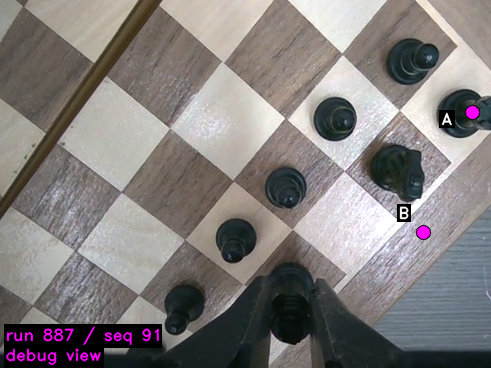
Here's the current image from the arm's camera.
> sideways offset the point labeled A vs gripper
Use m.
right: 0.062 m
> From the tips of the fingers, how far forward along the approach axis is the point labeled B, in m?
0.029 m
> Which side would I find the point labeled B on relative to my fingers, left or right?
right
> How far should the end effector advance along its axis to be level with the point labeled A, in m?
0.039 m
